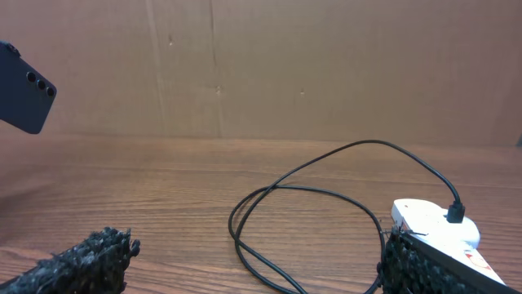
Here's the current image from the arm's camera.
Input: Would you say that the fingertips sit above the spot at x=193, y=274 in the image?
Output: Yes.
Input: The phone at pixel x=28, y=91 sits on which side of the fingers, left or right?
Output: Left, judging by the image.
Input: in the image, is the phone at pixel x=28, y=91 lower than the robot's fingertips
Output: No.
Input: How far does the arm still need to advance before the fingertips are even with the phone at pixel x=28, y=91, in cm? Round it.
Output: Close to 25 centimeters.
